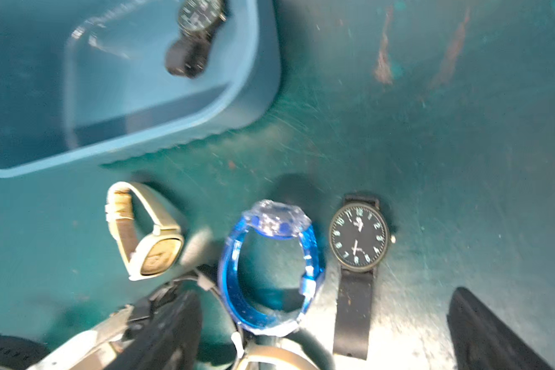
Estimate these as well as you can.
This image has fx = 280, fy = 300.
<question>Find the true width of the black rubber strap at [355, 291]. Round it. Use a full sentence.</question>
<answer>The true width of the black rubber strap at [355, 291] is 0.02 metres.</answer>
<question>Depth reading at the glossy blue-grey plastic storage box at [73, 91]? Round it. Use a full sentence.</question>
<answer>The glossy blue-grey plastic storage box at [73, 91] is at a depth of 0.28 metres.</answer>
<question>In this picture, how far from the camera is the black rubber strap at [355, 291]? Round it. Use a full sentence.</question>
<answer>From where the picture was taken, the black rubber strap at [355, 291] is about 0.18 metres away.</answer>
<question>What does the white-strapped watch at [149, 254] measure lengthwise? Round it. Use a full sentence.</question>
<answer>Judging from the image, the white-strapped watch at [149, 254] is about 0.08 metres long.</answer>
